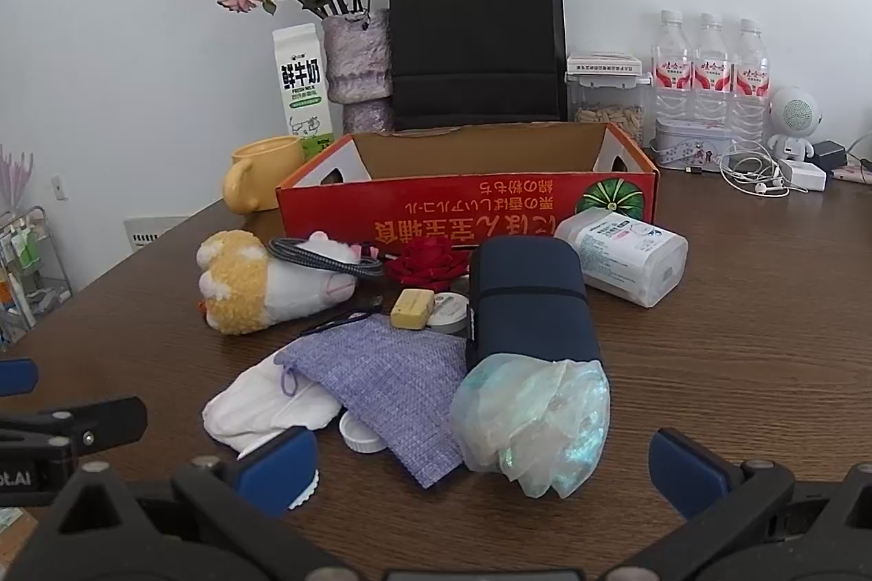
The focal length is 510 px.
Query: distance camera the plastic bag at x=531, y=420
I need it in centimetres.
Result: ~19.4 cm.
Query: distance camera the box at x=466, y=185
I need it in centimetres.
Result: ~40.4 cm.
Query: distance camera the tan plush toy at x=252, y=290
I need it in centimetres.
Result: ~32.4 cm.
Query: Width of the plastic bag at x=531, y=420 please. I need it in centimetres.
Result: ~6.5 cm.
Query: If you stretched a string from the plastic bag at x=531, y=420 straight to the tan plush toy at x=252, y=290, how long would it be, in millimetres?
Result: ~227 mm.
